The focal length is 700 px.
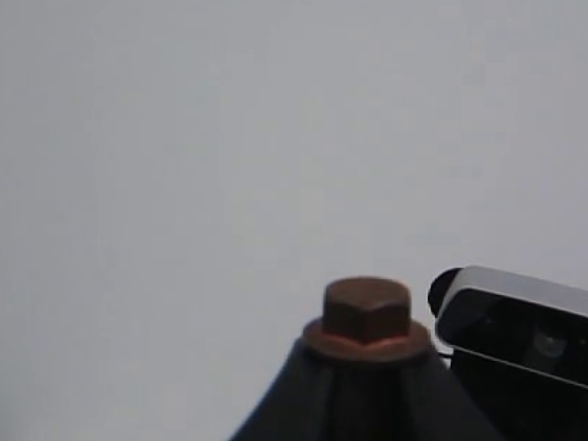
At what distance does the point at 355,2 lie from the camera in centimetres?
53.0

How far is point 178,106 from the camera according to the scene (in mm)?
587

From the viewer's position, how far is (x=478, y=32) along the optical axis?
512mm

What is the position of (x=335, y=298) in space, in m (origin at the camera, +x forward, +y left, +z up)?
(0.120, -0.007, -0.013)

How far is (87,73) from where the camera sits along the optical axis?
1.968 ft

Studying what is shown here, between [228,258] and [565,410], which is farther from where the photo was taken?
[228,258]

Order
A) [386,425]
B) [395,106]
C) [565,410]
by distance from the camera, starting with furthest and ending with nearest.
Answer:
1. [395,106]
2. [565,410]
3. [386,425]

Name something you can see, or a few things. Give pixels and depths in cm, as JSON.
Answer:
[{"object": "rust-brown hex-head metal bolt", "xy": [364, 312], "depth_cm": 11.6}]

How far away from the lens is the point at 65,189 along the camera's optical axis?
630 mm

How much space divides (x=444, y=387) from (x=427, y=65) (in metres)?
0.460

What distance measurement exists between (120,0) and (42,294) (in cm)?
27.0

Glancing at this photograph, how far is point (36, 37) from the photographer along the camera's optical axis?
1.976 feet

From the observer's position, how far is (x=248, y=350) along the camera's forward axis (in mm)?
627

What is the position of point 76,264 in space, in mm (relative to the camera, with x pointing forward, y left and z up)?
(644, 191, -38)

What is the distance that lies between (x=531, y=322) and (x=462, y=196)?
1.098ft

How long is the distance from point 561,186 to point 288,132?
0.217 m

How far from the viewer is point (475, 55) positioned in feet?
1.695

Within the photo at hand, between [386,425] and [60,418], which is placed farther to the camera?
[60,418]
